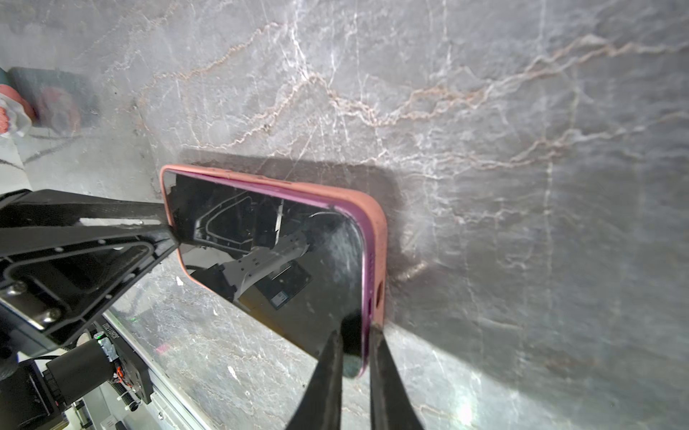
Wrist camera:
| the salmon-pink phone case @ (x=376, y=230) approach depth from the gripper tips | 1.3 cm |
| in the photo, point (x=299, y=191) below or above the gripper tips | above |
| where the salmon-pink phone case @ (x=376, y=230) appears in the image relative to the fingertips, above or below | above |
